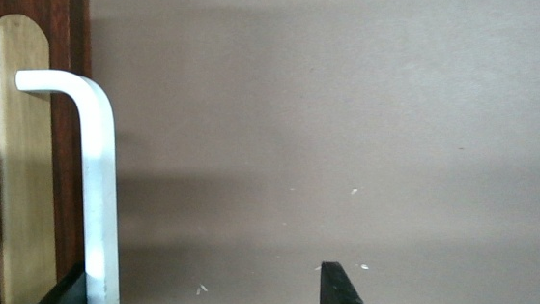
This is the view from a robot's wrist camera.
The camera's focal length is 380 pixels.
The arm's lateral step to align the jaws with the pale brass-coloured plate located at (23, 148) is 3in left.
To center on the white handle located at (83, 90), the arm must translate left.
